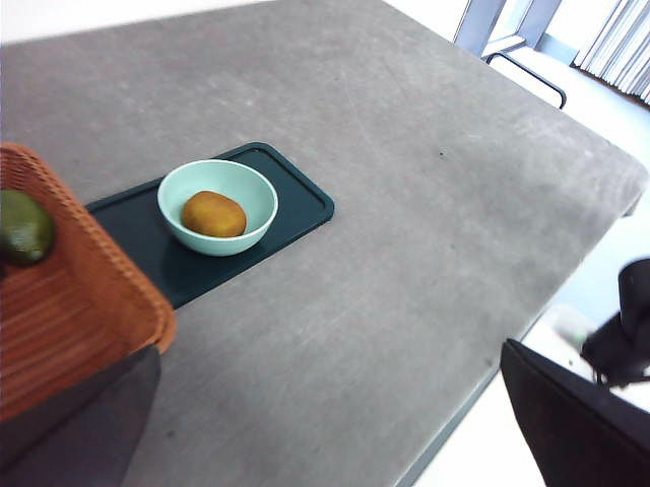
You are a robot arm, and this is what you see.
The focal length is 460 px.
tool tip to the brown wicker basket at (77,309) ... 377mm
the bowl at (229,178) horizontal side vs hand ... left
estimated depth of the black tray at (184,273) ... 479mm
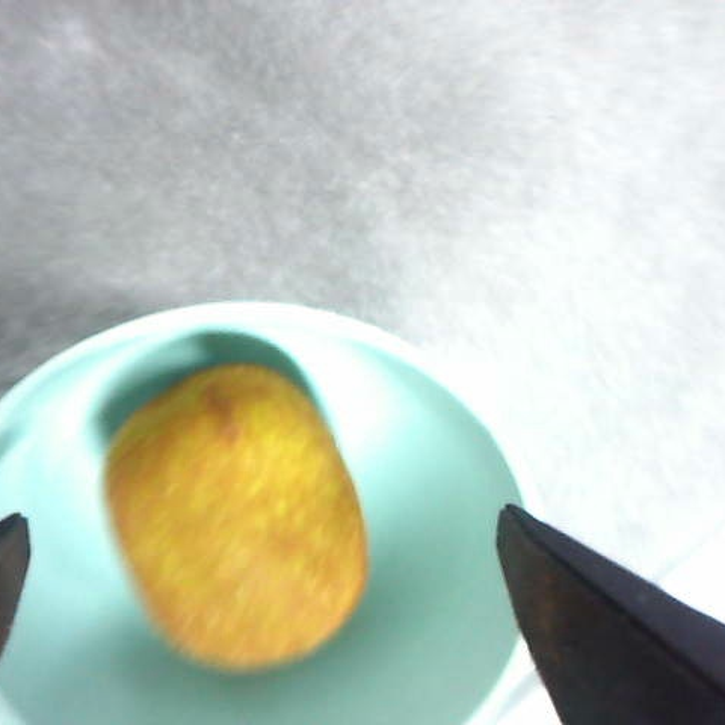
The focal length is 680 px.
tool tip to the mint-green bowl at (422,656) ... 63mm
